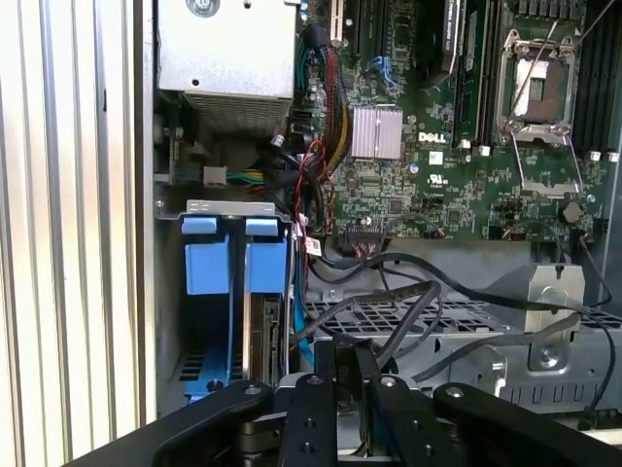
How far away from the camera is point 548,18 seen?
0.351 meters

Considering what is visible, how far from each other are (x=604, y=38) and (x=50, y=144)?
505 millimetres

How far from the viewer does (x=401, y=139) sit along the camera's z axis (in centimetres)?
34.5

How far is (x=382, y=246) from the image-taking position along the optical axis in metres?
0.361

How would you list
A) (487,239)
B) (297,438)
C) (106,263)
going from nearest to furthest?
(297,438)
(106,263)
(487,239)

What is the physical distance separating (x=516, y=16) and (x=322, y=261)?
285mm

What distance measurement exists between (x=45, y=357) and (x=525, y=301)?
399mm

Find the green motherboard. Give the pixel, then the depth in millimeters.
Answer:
(408, 165), 345 millimeters

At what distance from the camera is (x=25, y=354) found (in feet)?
1.060

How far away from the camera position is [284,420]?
101mm

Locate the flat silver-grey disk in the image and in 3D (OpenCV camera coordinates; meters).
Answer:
(260, 332), at (-0.027, 0.051, 0.210)

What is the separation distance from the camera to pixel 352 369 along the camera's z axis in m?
0.140

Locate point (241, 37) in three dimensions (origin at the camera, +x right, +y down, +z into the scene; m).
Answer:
(-0.032, -0.093, 0.177)

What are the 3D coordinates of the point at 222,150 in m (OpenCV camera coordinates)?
(-0.073, -0.073, 0.319)

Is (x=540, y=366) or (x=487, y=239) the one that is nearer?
(x=540, y=366)

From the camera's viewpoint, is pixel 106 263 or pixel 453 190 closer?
pixel 106 263

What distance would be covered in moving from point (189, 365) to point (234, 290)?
0.078 m

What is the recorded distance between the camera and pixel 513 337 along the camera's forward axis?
260 millimetres

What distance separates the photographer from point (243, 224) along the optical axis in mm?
210
